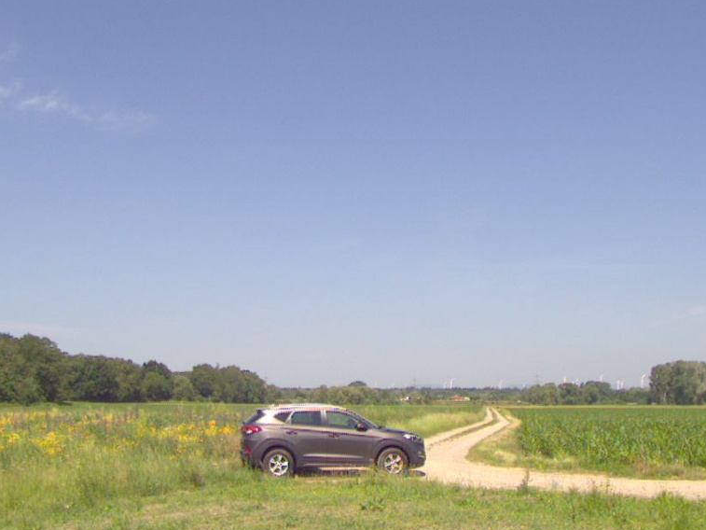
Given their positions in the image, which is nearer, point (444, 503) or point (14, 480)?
point (444, 503)

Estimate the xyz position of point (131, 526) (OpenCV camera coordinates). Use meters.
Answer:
(-3.11, 3.50, 12.39)

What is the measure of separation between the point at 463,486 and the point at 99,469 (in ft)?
22.4

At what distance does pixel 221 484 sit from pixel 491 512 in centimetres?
593

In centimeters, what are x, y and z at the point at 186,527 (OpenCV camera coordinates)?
(-232, 347, 1228)

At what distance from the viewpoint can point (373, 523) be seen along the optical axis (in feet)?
41.6

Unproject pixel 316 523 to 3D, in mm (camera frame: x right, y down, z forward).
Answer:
(-523, 3518, 12750)

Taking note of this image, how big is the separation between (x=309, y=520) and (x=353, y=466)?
5.62 m

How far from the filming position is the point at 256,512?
14.3m

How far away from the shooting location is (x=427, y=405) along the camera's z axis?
2451 inches

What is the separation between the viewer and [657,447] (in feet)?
92.0

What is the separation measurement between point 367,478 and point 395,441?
3811 mm

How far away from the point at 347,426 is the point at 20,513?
363 inches

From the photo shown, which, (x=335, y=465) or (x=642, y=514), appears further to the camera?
(x=335, y=465)

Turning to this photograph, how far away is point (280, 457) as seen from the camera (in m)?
20.8

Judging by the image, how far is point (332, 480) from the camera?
60.1 ft

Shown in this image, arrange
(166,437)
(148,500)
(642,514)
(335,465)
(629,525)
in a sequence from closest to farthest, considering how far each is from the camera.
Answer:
(629,525)
(642,514)
(148,500)
(335,465)
(166,437)

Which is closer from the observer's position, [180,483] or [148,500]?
[148,500]

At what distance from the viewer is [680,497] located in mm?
14426

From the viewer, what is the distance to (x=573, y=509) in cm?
1388

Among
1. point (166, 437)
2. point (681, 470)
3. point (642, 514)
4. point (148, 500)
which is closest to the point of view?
point (642, 514)

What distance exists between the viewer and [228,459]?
21.5 meters

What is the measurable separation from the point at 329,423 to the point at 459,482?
15.7 ft
